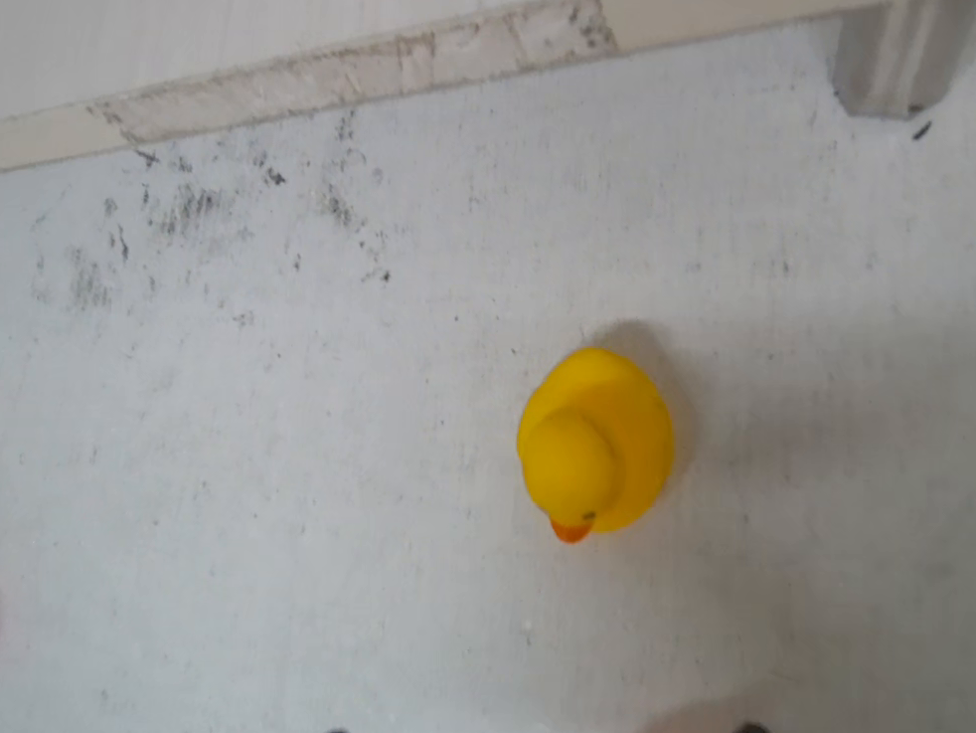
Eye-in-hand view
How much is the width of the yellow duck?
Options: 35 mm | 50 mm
35 mm
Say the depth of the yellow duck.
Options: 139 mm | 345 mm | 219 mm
139 mm
